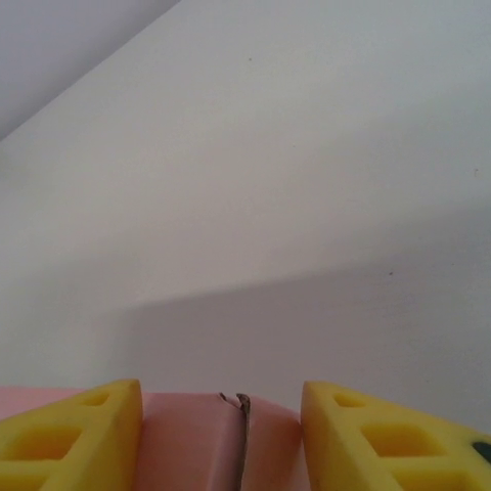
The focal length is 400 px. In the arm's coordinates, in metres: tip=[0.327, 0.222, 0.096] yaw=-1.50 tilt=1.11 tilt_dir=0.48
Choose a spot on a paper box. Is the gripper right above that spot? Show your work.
Paper box: pixel (202, 450)
Where the gripper would land: (227, 396)
Offset right in the picture ≈ 0.002 m
Offset up in the picture ≈ -0.011 m
Picture right, in the arm's axes = (cos(yaw), sin(yaw)) = (cos(-1.50), sin(-1.50)) = (0.071, -0.997)
Picture up, in the arm's axes = (-sin(yaw), cos(yaw)) = (0.997, 0.071)
Move = offset right × picture right + offset up × picture up = 0.002 × (0.071, -0.997) + (-0.011) × (0.997, 0.071) = (-0.011, -0.003) m
Goal = tip + move = (0.327, 0.222) + (-0.011, -0.003) = (0.316, 0.219) m
Distance to move = √((-0.011)² + (-0.003)²) = 0.011 m
Lined up (within 0.02 m)? 0.011 < 0.02, so yes
